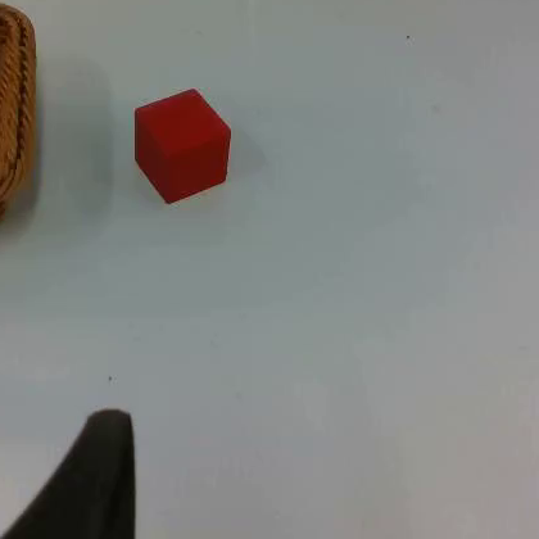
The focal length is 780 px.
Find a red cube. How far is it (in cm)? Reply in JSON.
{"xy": [182, 144], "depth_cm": 49.4}
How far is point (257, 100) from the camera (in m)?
0.60
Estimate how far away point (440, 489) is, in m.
0.40
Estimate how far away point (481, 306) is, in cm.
47.7
